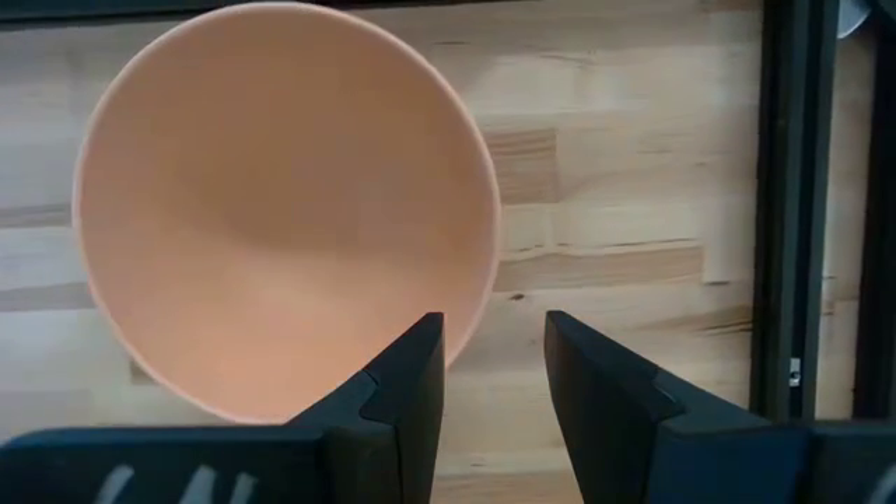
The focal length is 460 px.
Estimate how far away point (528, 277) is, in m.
0.240
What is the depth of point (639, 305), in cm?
24.1
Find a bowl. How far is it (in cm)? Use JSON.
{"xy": [287, 205], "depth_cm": 22.8}
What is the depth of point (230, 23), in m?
0.152
